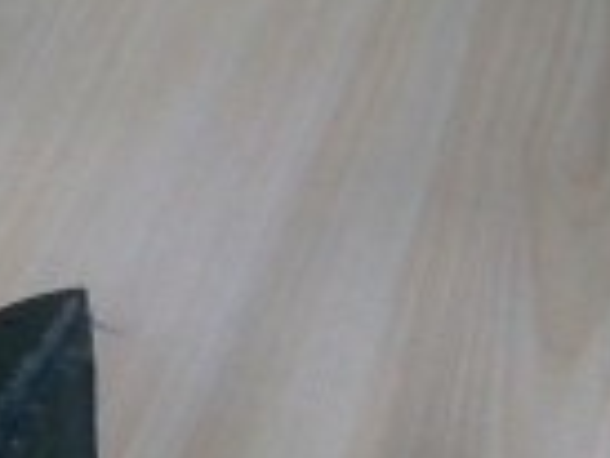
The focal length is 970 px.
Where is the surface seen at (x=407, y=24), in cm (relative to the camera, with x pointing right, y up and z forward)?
(2.8, 5.7, 27.5)

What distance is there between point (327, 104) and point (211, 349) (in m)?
0.08

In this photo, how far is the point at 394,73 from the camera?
0.26m

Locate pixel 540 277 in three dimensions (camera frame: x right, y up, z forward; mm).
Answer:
(53, -11, 217)

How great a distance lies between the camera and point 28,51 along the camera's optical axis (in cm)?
26.9

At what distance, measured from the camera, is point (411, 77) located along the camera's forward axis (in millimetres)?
260

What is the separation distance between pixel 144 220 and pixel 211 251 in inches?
0.74

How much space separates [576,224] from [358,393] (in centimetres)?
6.9

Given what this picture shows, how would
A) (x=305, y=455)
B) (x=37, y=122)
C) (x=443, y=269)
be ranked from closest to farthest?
1. (x=305, y=455)
2. (x=443, y=269)
3. (x=37, y=122)

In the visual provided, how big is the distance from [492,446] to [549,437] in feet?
0.04

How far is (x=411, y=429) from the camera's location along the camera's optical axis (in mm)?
192

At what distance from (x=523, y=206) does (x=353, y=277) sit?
46 millimetres

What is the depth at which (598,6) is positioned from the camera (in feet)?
0.91

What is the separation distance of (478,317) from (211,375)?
59 mm

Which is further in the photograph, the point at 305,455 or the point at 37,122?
the point at 37,122

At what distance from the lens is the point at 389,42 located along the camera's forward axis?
26.9 cm

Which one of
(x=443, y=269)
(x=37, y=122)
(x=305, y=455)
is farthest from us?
(x=37, y=122)

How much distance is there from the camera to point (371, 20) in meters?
0.28

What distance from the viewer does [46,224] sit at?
0.23m

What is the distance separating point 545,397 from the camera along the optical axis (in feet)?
0.64

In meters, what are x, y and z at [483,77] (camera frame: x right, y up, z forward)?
(0.047, 0.040, 0.260)

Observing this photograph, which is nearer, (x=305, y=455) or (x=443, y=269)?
(x=305, y=455)
